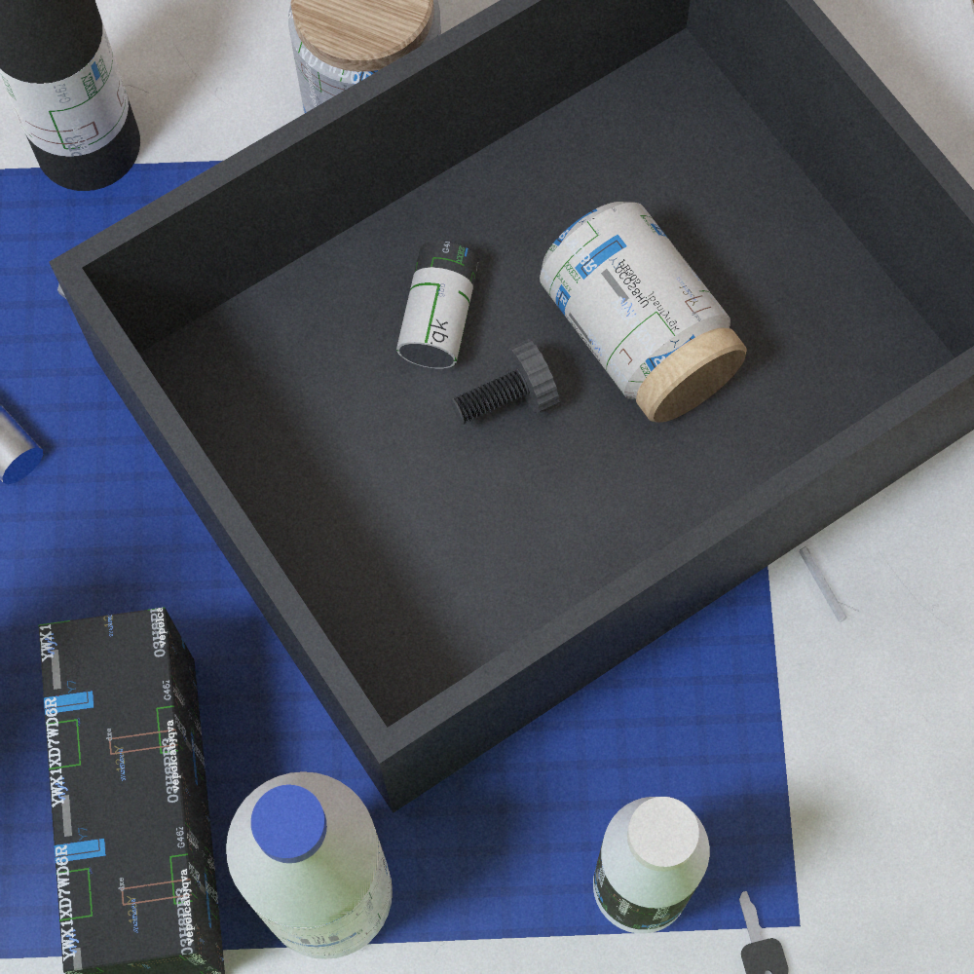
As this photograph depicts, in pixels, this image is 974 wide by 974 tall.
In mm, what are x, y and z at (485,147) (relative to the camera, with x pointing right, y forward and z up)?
(-1, 1139, 192)

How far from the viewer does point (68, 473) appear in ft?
3.536

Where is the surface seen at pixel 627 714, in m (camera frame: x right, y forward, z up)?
(0.072, 1.031, -0.116)

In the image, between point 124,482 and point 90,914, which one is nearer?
point 90,914

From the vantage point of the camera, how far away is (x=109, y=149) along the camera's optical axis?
1.106 m

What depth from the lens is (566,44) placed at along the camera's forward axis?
109.3 cm

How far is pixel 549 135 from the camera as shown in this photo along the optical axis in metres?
1.141

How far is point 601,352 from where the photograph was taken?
1051 mm

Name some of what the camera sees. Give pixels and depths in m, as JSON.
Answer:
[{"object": "jar", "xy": [642, 310], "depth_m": 1.031}, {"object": "bolt", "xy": [511, 386], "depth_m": 1.062}]

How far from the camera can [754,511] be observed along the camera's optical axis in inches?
37.04

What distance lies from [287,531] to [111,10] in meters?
0.342

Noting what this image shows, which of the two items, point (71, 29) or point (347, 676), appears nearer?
point (347, 676)

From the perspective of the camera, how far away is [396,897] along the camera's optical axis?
100.0 centimetres

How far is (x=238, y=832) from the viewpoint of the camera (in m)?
0.863

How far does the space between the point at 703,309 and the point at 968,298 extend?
13.8 centimetres

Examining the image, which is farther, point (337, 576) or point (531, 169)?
point (531, 169)

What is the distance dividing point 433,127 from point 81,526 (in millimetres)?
285

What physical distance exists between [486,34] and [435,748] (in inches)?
14.40
